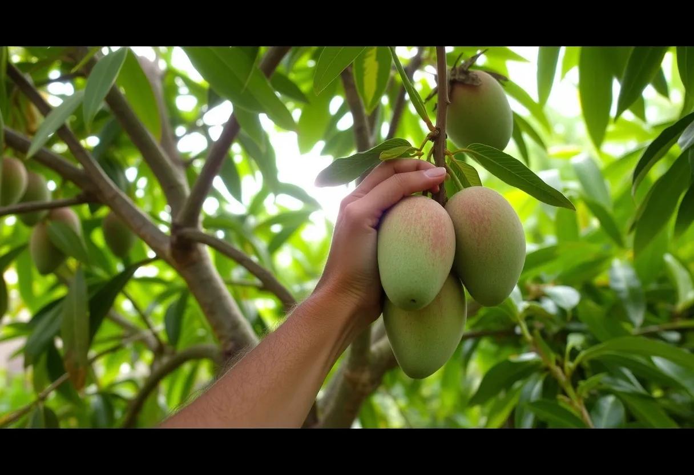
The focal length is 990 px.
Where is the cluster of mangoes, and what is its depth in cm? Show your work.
Location: (450, 244)
Opposite edges: (413, 375), (494, 80)
Apparent span = sqrt((494 - 413)^2 + (375 - 80)^2) = 306 px
Actual span: about 27.7 cm
Depth = focal length * actual span / apparent span = 990 * 27.7 / 306 = 89.6 cm
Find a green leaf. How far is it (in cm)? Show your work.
Location: (76, 330)
Opposite edges: (76, 387), (80, 266)
Apparent span = sqrt((80 - 76)^2 + (387 - 266)^2) = 121 px
Actual span: about 17.5 cm
Depth = focal length * actual span / apparent span = 990 * 17.5 / 121 = 143.2 cm
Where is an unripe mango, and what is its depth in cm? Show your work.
Location: (487, 243)
Opposite edges: (476, 186), (497, 304)
Apparent span = sqrt((497 - 476)^2 + (304 - 186)^2) = 120 px
Actual span: about 10.8 cm
Depth = focal length * actual span / apparent span = 990 * 10.8 / 120 = 89.1 cm
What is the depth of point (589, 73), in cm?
125.9
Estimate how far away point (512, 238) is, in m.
0.892
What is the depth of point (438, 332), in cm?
89.9
